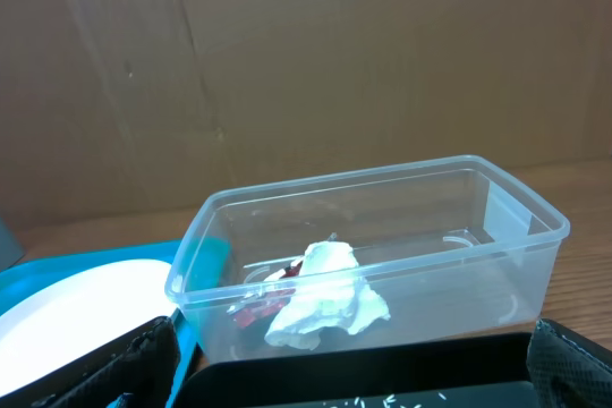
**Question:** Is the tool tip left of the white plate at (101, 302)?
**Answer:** nope

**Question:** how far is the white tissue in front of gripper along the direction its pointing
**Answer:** 15.6 cm or so.

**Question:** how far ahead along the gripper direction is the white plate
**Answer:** Something like 24.1 cm.

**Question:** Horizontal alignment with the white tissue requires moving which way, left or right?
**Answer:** Left, I think.

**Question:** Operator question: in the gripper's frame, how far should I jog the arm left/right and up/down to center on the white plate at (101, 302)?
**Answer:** Move the gripper 27.3 cm left and 19.2 cm down.

